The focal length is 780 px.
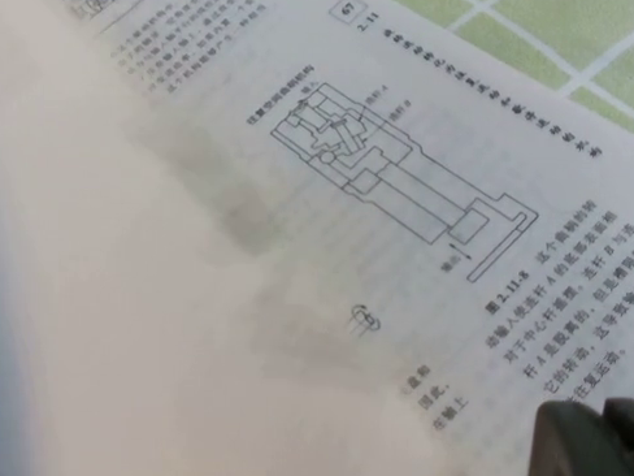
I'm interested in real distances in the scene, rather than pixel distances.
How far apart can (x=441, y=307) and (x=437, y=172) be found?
0.042 m

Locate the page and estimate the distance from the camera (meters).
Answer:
[391,187], 0.217 meters

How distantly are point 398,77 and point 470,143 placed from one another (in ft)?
0.104

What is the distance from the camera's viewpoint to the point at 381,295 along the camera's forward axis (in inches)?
7.80

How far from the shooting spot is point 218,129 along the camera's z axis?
0.764 feet

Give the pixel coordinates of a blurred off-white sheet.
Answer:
(130, 370)

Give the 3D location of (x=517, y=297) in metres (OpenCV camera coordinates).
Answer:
(0.049, 0.015, 0.194)

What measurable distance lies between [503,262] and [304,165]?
0.062 meters

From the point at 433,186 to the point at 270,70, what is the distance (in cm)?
6.5

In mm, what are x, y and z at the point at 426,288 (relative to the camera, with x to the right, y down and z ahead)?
(28, 13, 199)

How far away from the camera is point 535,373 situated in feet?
0.593

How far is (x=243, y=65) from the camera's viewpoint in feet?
0.803

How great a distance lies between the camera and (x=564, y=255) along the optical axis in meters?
0.200

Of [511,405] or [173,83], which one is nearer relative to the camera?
[511,405]

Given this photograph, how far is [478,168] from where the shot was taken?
217 millimetres

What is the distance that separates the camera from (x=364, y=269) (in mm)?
203

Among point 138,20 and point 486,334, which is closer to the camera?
point 486,334

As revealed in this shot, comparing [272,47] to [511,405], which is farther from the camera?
[272,47]

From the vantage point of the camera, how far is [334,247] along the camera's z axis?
0.208 m
